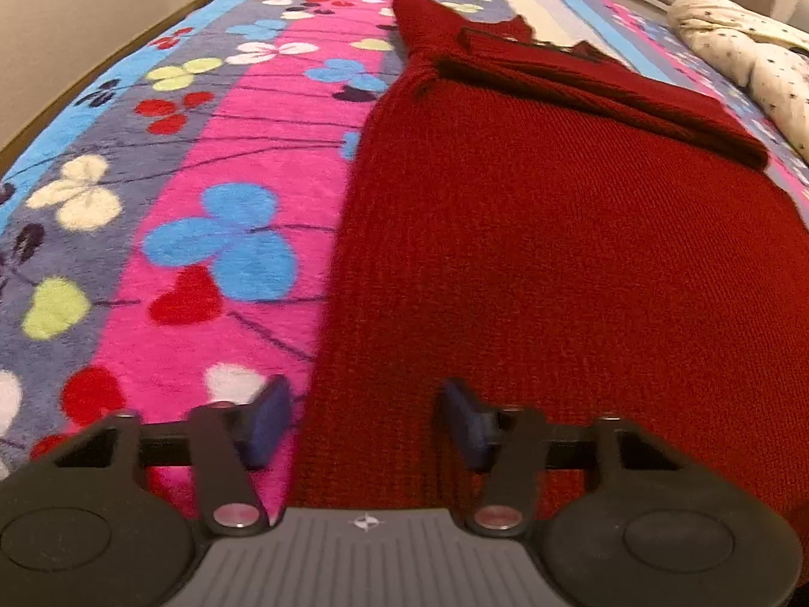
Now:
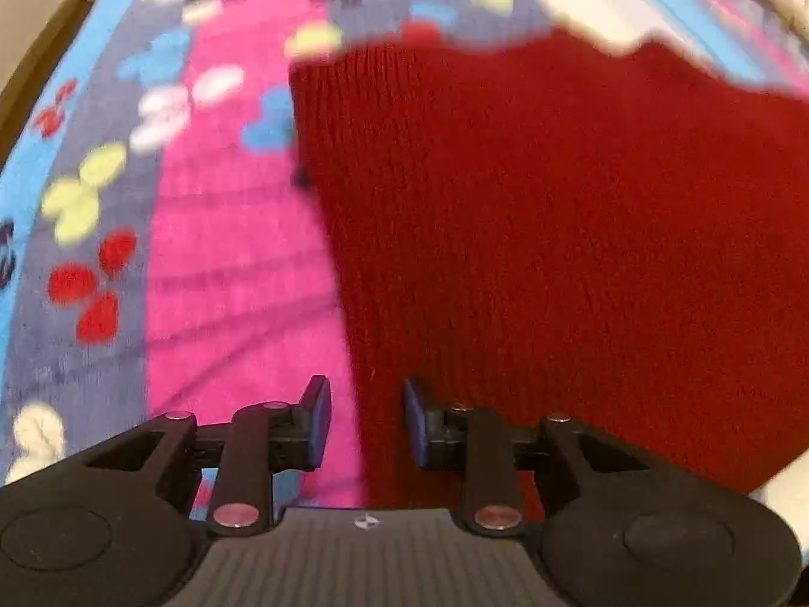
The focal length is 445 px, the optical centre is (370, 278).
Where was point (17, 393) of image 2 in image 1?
[76, 152]
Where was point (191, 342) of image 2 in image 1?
[231, 143]
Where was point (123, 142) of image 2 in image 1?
[221, 59]
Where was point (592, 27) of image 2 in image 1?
hidden
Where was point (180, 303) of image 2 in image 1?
[232, 127]
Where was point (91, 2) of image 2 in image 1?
hidden
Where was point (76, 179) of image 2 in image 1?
[180, 68]
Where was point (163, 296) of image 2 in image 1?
[221, 122]
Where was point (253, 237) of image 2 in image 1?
[297, 111]
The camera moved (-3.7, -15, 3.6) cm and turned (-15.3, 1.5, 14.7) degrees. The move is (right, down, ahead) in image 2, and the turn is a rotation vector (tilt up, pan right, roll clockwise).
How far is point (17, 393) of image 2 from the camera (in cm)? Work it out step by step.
Same point in image 1: (76, 152)
Lens distortion: too large to triangulate
Depth by eye ~ 17.1 cm
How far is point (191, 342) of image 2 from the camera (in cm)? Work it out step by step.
Same point in image 1: (231, 143)
Lens distortion: too large to triangulate
Depth by eye ~ 18.7 cm
